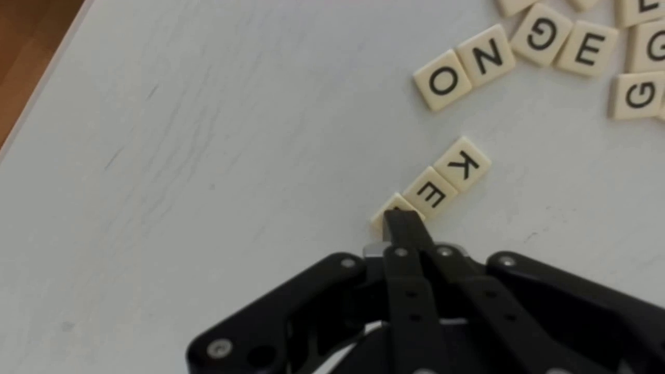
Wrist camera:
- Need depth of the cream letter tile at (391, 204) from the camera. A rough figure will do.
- 18 cm
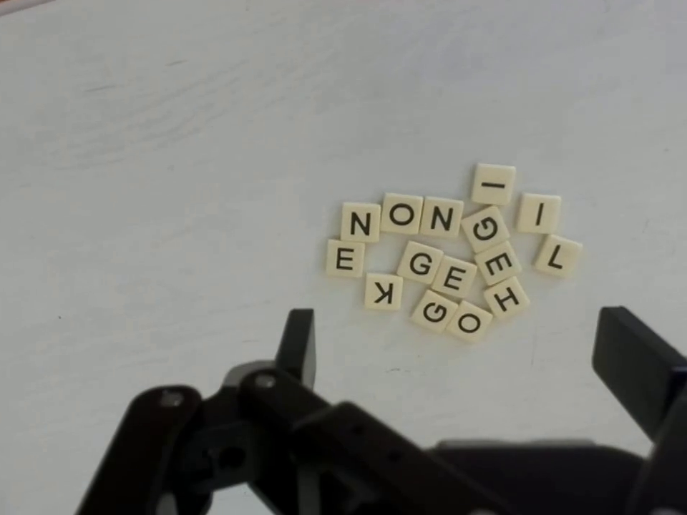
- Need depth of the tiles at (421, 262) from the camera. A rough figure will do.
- 26 cm
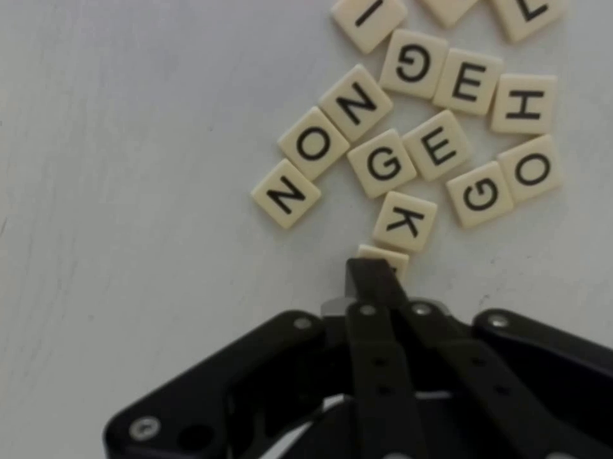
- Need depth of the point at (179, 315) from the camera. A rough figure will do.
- 18 cm
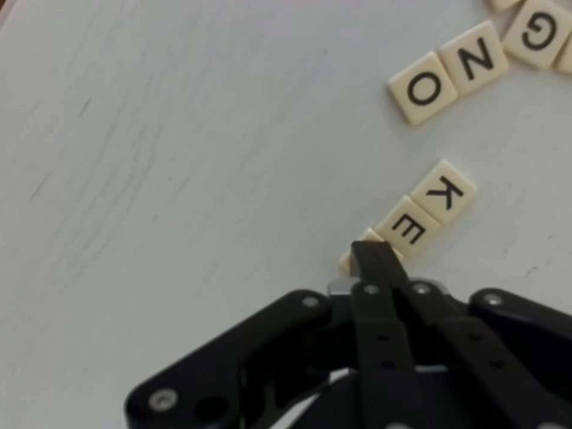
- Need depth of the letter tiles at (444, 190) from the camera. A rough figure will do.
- 17 cm
